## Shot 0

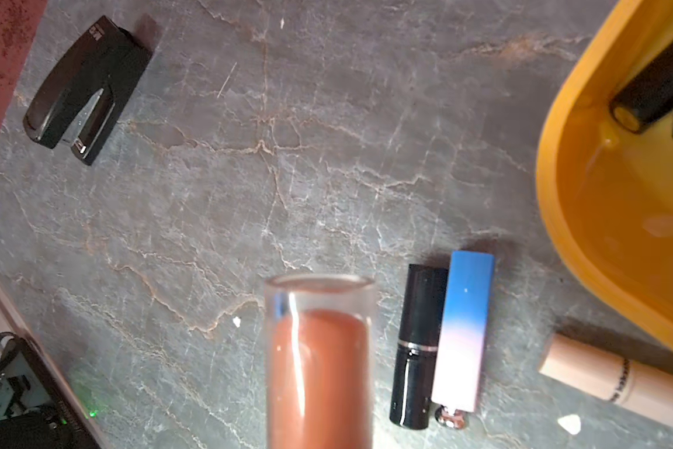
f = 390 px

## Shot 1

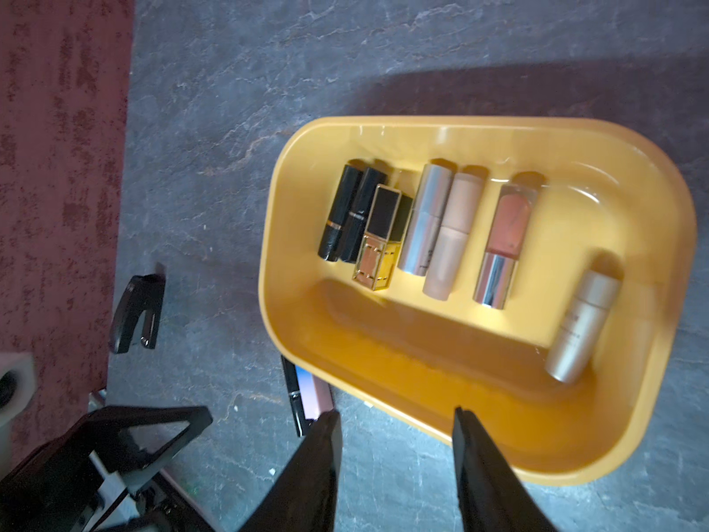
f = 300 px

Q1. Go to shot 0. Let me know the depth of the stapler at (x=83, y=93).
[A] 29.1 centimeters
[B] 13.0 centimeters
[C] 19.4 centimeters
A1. A

